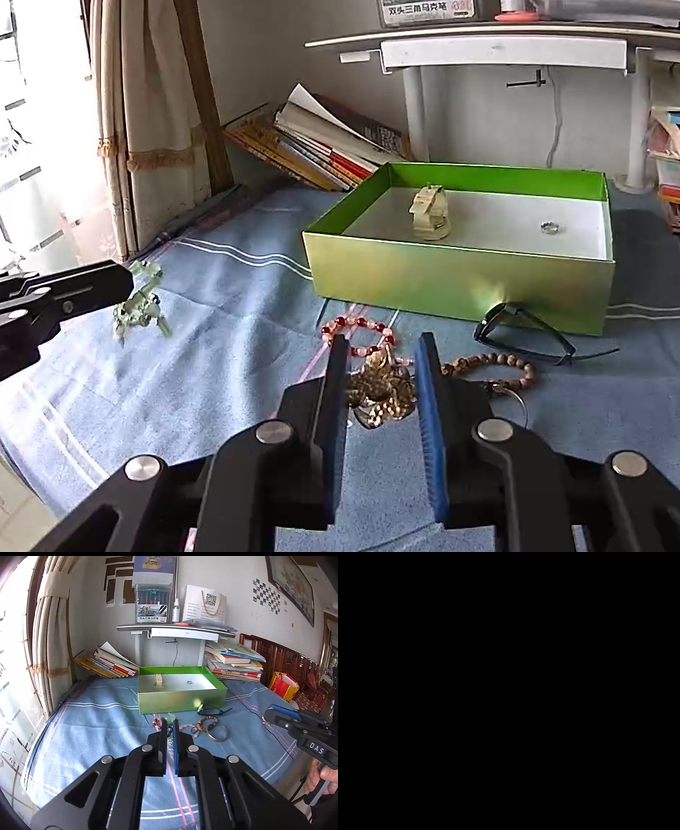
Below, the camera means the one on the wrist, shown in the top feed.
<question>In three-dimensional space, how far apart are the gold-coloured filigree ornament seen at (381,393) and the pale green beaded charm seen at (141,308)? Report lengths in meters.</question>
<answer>0.189 m</answer>
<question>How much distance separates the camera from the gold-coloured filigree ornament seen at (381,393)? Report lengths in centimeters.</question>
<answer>12.5 cm</answer>
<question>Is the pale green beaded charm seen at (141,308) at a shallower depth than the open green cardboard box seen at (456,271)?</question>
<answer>yes</answer>
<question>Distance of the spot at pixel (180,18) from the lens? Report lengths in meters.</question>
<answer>0.546 m</answer>
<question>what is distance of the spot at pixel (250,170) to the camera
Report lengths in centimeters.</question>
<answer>75.2 cm</answer>
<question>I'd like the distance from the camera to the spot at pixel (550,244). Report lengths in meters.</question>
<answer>0.451 m</answer>
